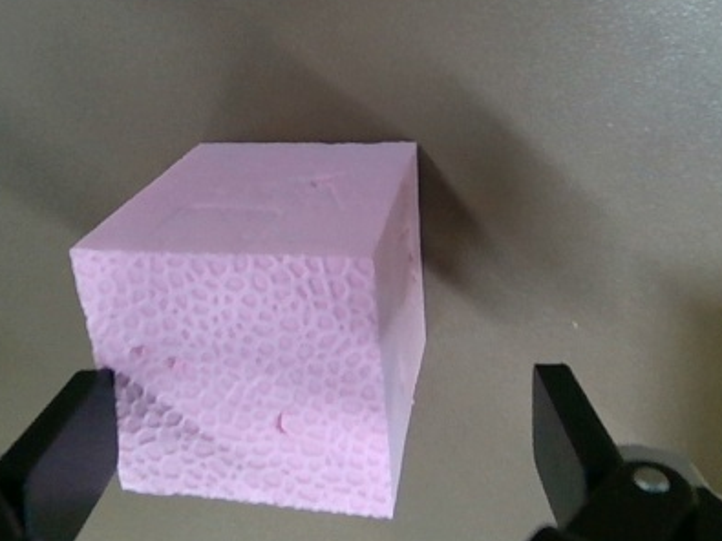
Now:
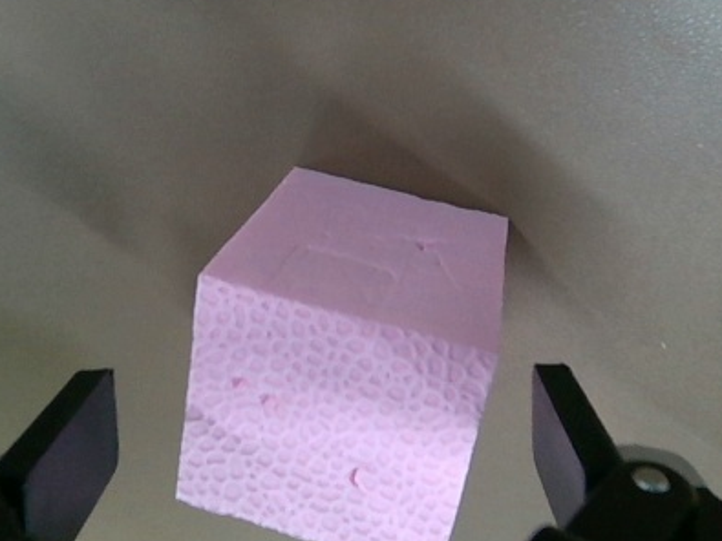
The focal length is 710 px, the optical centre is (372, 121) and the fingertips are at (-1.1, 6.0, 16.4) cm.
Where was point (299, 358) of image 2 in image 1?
[187, 310]
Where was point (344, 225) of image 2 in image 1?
[237, 181]
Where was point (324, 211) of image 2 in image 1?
[219, 173]
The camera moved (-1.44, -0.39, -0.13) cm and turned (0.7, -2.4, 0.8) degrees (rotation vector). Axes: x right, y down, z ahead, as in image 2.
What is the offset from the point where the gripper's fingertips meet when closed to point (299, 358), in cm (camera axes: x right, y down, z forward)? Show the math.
Match in image 1: (187, 310)
Lens distortion: small
With the camera's turn undone = (187, 310) rotated by (-0.7, 2.4, -0.8) degrees = (221, 320)
Parallax in x = 221 - 299 = -78 px
Pixels from centre = 221 - 372 = -151 px
Depth = (focal length × move right - pixels from centre × move ahead) / parallax = (710 × (-1.44) - (-151) × (-0.13)) / (-78) = (-1022.4 - 19.63) / (-78) = -1042.03 / (-78) = 13.4 cm
Right of the camera = (x - centre x) × depth / focal length = (299 - 372) × 13.4 / 710 = -1.4 cm
Down from the camera = (y - centre y) × depth / focal length = (358 - 121) × 13.4 / 710 = 4.5 cm
Offset = (right, down, depth) - fingertips = (-1.4, 4.5, 13.4) - (-1.1, 6.0, 16.4) = (-0.3, -1.5, -3.0) cm
Is that point where the fingertips would close? no
